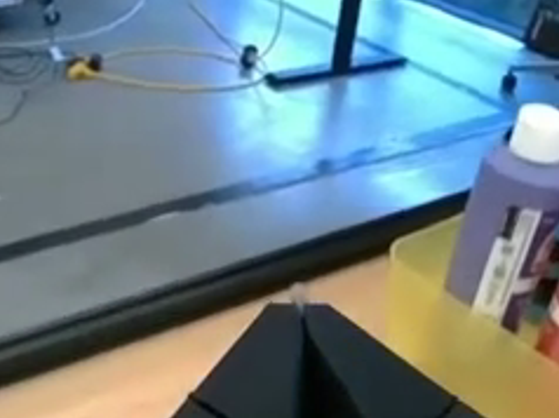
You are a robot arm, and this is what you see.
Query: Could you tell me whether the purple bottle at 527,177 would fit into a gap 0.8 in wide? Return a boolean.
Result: False
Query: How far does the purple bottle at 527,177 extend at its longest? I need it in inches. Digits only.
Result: 4.6
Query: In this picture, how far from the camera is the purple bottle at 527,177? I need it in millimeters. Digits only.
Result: 386
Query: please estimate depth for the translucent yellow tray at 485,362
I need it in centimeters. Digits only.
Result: 40.1
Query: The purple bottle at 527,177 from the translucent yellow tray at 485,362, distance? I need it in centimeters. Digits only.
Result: 10.0
